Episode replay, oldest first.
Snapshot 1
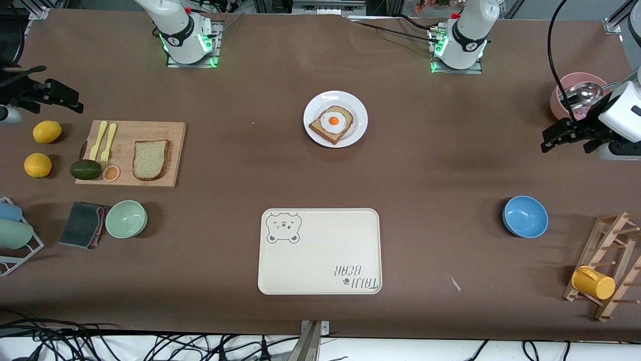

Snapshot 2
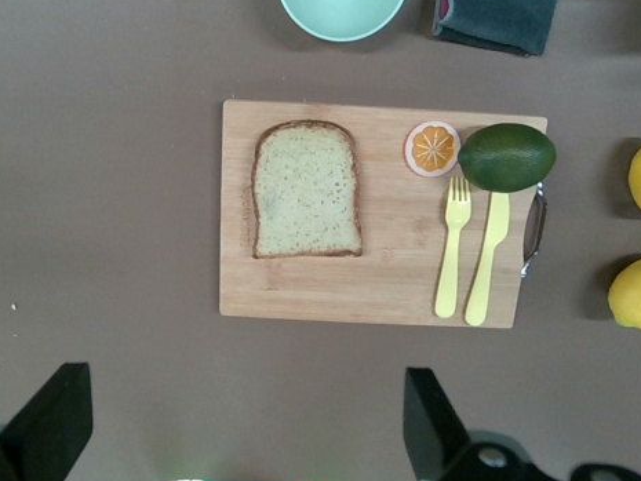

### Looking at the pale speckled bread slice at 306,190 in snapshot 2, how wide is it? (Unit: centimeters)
11.1

